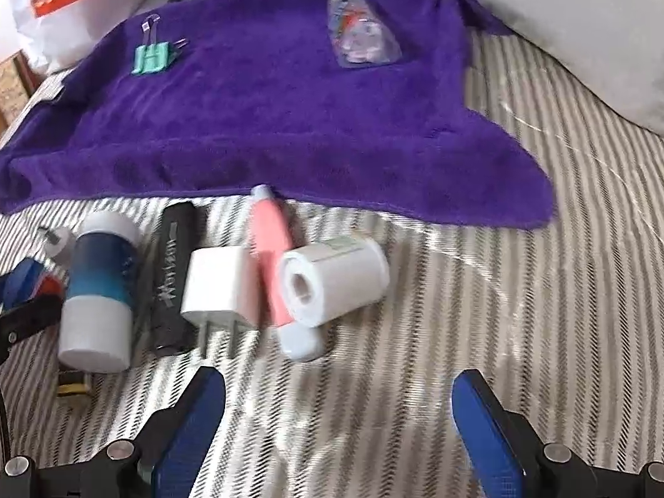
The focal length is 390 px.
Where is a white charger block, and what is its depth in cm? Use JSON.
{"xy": [222, 284], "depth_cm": 14.5}
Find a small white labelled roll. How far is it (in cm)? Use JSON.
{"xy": [329, 278], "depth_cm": 13.1}
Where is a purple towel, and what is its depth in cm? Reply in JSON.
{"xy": [256, 103], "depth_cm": 22.4}
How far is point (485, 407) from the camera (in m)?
0.089
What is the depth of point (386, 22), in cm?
24.8
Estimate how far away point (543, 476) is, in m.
0.065
